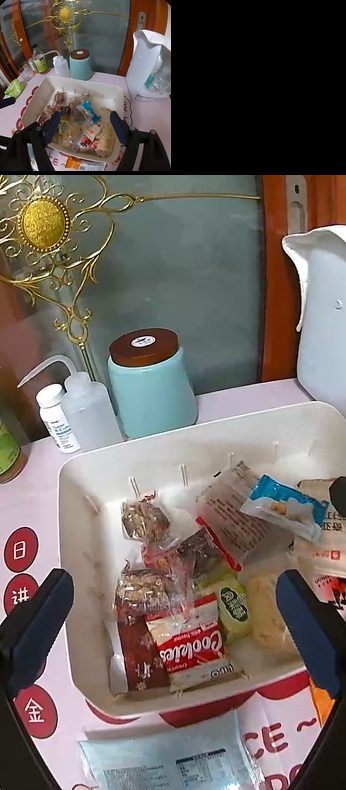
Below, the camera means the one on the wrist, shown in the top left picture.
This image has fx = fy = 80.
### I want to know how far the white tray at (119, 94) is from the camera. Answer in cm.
The camera sees the white tray at (119, 94) at a depth of 27.2 centimeters.

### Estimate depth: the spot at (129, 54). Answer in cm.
The spot at (129, 54) sits 34.1 centimeters from the camera.

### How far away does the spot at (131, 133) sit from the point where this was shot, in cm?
Measured from the camera, the spot at (131, 133) is 5.9 centimeters away.

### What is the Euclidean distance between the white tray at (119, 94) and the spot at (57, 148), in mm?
distance from the white tray at (119, 94) to the spot at (57, 148) is roughly 268 millimeters

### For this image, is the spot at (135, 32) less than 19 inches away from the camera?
Yes

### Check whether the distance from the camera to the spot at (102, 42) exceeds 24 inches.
No

